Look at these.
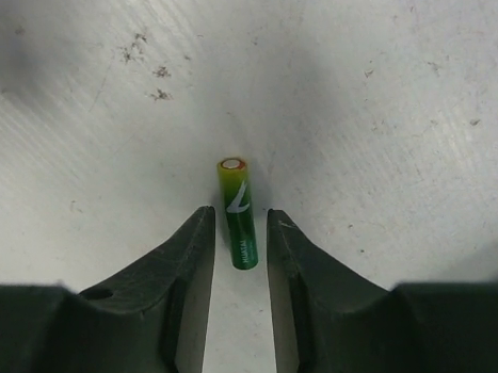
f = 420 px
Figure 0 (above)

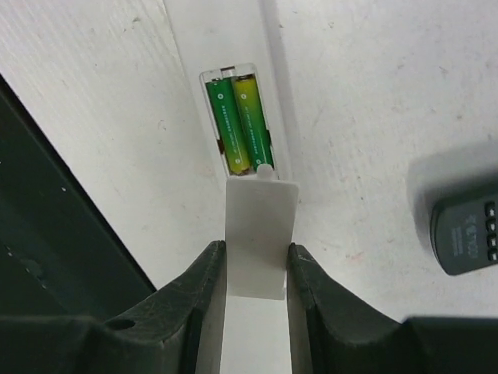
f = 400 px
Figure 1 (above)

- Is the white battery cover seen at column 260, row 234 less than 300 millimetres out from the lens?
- Yes.
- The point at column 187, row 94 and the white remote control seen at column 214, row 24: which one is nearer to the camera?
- The white remote control seen at column 214, row 24.
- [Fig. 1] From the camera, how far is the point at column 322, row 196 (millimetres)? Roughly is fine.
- About 211 millimetres.
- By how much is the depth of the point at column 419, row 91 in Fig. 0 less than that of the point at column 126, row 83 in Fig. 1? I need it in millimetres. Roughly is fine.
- 56 millimetres.
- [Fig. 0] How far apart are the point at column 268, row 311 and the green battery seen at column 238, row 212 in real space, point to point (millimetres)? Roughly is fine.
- About 58 millimetres.
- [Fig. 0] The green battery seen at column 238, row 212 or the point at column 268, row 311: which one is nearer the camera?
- The green battery seen at column 238, row 212.
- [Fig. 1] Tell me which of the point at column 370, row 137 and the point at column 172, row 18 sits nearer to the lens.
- The point at column 172, row 18.
